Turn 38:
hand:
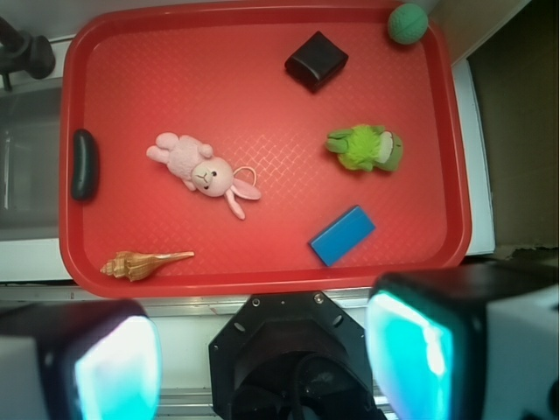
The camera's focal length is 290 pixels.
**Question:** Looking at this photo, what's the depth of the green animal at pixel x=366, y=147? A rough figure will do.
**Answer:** 10 inches.

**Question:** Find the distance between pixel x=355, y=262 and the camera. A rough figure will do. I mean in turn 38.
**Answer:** 12 inches.

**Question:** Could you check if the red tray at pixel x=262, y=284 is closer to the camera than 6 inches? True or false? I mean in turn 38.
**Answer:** False.

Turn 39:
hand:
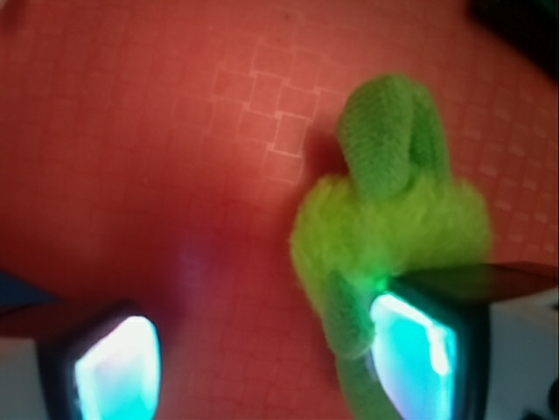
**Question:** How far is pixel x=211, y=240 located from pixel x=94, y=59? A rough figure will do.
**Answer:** 2 inches.

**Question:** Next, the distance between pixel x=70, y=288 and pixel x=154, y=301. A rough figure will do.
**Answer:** 1 inch.

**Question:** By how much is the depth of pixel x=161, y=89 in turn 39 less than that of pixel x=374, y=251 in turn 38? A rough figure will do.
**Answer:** 9 inches.

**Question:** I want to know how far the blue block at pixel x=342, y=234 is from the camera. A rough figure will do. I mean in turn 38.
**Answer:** 11 inches.

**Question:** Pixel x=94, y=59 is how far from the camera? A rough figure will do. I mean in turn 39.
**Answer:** 3 inches.

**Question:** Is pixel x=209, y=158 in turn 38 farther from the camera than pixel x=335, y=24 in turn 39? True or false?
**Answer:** True.

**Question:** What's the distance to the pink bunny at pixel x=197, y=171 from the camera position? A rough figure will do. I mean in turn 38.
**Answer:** 10 inches.

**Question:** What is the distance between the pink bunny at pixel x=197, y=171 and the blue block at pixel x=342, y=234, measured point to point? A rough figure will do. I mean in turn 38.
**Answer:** 6 inches.

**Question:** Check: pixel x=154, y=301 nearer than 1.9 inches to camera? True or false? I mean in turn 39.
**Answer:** False.

